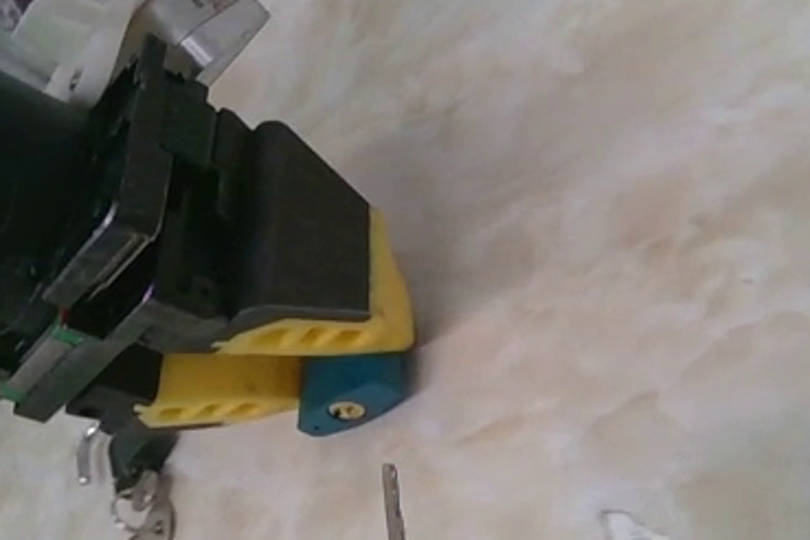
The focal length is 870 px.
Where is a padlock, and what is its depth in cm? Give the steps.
Location: (356, 394)
Opposite edges: (302, 398), (407, 392)
Size in pixels = √((407 - 302)² + (398 - 392)²) = 105 px
Physical size ≈ 3.2 cm
Depth = focal length × physical size / size in pixels = 870 × 3.2 / 105 = 26.5 cm
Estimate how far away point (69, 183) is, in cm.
18.8
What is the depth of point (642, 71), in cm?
24.1
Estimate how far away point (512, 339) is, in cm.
23.1
